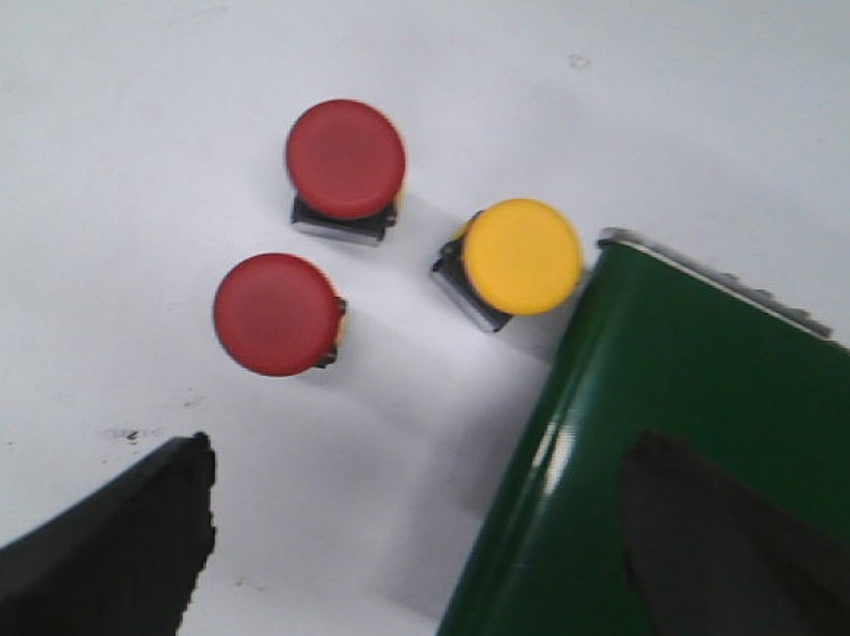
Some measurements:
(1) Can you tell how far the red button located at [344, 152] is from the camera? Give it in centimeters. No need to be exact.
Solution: approximately 23 centimeters
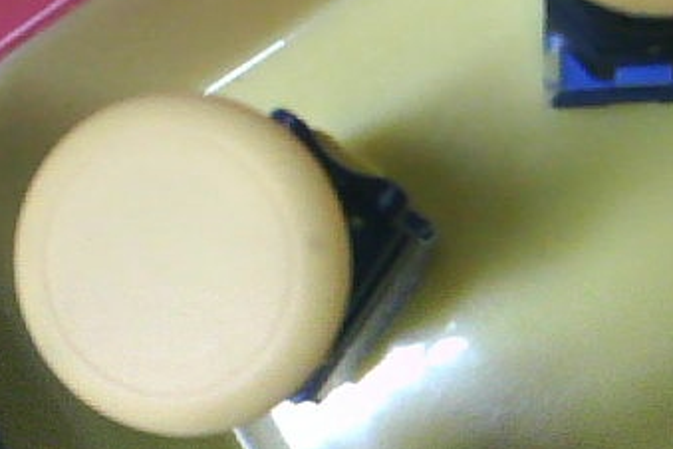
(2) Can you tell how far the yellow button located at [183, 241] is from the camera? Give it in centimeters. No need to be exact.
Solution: approximately 11 centimeters
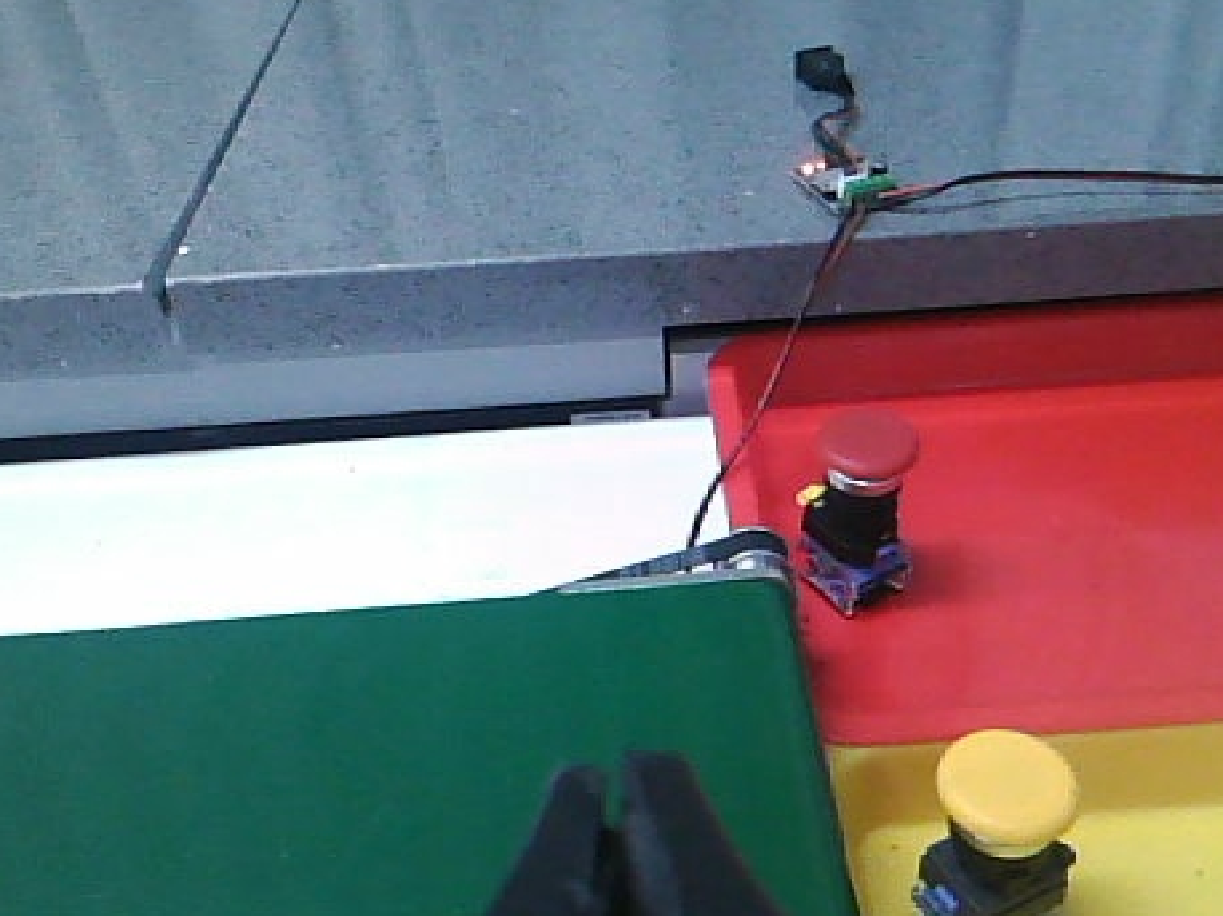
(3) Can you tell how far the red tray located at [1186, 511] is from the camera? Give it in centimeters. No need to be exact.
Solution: approximately 55 centimeters
